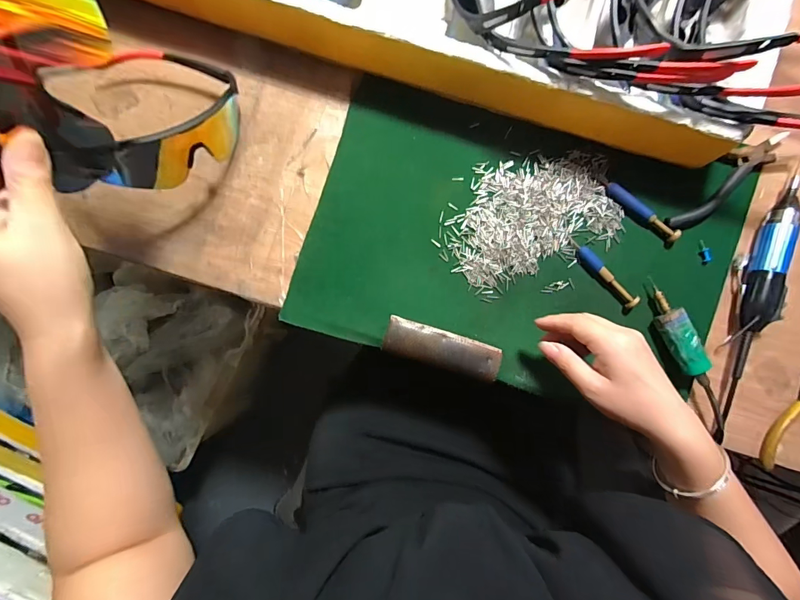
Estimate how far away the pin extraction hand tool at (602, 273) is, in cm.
39.6
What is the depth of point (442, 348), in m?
0.389
